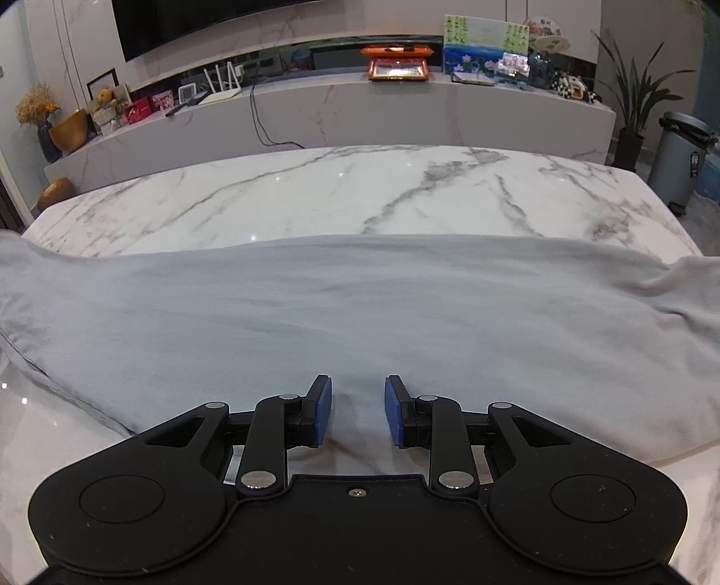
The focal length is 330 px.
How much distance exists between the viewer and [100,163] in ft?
4.759

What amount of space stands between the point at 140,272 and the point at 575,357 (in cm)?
31.7

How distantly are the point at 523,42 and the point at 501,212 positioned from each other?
142.1cm

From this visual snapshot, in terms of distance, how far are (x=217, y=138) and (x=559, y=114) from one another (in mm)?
1529

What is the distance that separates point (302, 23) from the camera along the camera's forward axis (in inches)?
44.41

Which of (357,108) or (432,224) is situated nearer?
(432,224)

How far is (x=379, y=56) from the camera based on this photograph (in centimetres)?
110.9

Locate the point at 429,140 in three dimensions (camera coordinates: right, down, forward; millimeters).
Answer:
(297, -681, 1278)

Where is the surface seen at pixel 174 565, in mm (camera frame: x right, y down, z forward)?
(-27, 38, 32)

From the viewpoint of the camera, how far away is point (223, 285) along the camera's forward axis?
0.712 feet

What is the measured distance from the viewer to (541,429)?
0.248ft

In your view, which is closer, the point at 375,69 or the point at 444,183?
the point at 444,183

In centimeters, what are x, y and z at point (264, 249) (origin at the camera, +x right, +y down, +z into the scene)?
(-6.9, -3.9, 23.7)

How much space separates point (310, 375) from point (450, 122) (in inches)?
53.22

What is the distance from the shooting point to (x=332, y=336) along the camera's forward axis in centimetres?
18.1

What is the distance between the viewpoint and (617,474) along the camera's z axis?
0.047 metres

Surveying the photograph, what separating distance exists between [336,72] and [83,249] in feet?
4.619

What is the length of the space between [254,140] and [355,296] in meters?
1.449

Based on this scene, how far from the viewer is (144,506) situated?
4.2 cm

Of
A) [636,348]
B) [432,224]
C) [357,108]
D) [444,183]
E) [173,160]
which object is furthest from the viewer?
[173,160]

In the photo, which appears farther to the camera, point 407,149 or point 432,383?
point 407,149

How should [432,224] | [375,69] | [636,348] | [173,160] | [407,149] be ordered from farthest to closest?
[173,160] → [375,69] → [407,149] → [432,224] → [636,348]

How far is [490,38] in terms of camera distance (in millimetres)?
1049
